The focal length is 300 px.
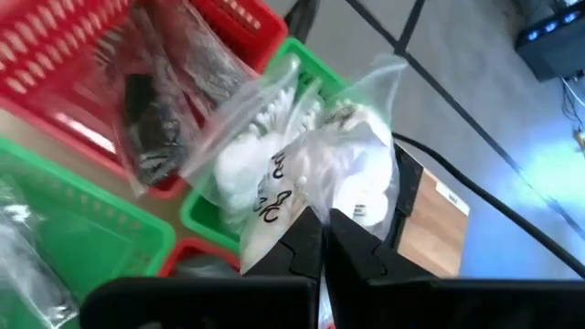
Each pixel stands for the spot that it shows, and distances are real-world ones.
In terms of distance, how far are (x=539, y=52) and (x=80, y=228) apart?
11.315 feet

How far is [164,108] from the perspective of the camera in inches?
6.24

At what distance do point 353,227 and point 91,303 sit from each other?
2.54 inches

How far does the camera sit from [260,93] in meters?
0.174

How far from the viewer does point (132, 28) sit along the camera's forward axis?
0.197m

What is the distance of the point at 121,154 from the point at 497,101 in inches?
107.94

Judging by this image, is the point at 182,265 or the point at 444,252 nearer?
the point at 182,265

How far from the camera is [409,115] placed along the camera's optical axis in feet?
5.611

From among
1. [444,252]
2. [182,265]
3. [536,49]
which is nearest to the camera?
[182,265]

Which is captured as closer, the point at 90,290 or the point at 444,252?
the point at 90,290

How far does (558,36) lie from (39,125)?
3.397 m

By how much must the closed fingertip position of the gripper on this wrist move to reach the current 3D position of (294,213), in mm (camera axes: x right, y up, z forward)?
(-10, 1, 0)

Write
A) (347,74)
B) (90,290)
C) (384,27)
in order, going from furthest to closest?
(384,27) > (347,74) > (90,290)

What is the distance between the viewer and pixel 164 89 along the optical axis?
16.7 centimetres

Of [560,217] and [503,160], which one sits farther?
[560,217]

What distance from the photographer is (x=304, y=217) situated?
93 mm

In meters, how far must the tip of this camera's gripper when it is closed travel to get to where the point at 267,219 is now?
0.022

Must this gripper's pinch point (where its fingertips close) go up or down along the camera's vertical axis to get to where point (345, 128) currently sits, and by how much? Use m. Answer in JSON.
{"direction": "up", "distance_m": 0.036}

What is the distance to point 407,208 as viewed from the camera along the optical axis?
0.292 meters

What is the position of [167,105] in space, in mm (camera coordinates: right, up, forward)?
(-67, 32, 160)

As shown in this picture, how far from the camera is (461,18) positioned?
7.399 feet

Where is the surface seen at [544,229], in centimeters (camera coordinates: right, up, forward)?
(192.3, -49.2, 224.7)

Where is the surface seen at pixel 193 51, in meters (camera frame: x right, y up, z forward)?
(-0.062, 0.071, 0.186)

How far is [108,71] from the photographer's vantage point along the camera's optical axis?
20.3cm

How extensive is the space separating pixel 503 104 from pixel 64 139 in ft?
9.321

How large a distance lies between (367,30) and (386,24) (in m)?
0.189

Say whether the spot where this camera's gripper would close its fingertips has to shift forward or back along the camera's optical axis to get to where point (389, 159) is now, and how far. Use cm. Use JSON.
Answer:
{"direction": "forward", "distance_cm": 3.2}
